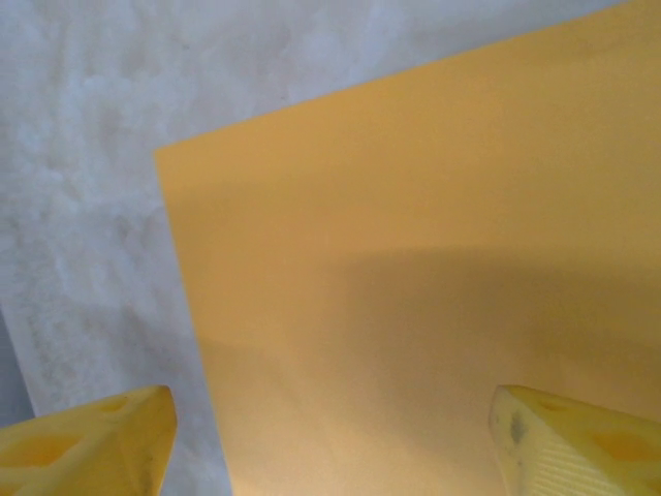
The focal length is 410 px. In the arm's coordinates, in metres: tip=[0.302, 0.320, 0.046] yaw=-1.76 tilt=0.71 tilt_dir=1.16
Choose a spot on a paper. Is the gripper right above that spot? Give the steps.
Paper: pixel (413, 258)
Going straight down, the gripper lands at: (408, 346)
Gap right in the image ≈ 0.000 m
Gap up in the image ≈ 0.027 m
Image right, in the arm's axes = (cos(yaw), sin(yaw)) = (cos(-1.76), sin(-1.76)) = (-0.188, -0.982)
Image up, in the arm's axes = (-sin(yaw), cos(yaw)) = (0.982, -0.188)
Move = gap right × image right + gap up × image up = 0.000 × (-0.188, -0.982) + 0.027 × (0.982, -0.188) = (0.027, -0.005) m
Goal = tip + move = (0.302, 0.320) + (0.027, -0.005) = (0.329, 0.315) m
Distance to move = √(0.027² + (-0.005)²) = 0.027 m
Lined up (within 0.02 m)? 0.027 ≥ 0.02, so no
